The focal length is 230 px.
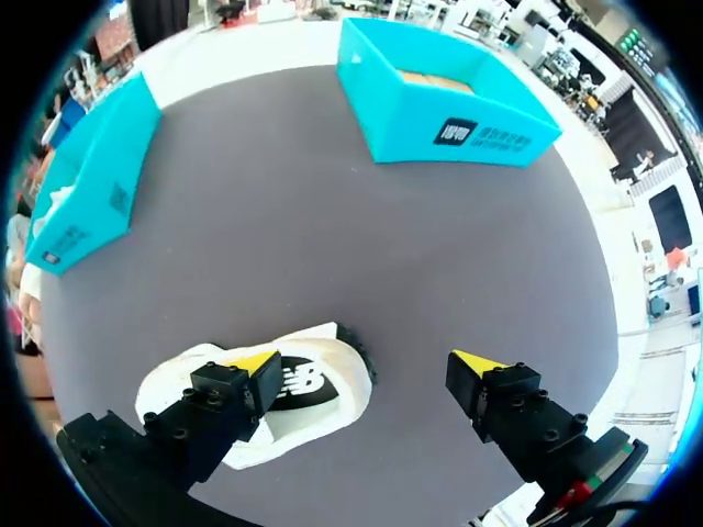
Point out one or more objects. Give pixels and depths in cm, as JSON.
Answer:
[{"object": "shoe", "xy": [291, 399], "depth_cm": 18.8}]

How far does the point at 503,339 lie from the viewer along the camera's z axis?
0.923 feet

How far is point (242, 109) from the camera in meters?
0.294

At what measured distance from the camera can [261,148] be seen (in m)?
0.282

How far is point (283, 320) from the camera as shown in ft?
0.785

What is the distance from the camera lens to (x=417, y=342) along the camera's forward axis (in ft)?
0.853

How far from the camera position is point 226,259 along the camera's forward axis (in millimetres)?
241

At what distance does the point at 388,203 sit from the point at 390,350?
0.604 ft

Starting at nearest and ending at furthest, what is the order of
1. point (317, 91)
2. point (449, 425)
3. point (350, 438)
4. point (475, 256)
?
point (350, 438) → point (449, 425) → point (475, 256) → point (317, 91)

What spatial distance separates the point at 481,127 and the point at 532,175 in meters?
0.249

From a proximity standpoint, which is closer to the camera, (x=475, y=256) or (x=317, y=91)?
(x=475, y=256)

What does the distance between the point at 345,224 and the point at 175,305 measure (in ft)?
0.801

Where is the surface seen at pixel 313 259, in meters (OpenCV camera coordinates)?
(-0.060, -0.012, 0.260)

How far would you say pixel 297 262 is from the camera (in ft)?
0.840

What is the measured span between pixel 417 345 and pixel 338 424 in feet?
0.461

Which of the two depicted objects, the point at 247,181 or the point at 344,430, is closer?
the point at 344,430

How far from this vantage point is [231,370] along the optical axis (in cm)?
7.6

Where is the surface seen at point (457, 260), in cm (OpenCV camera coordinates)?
(12.2, -1.3, 29.4)
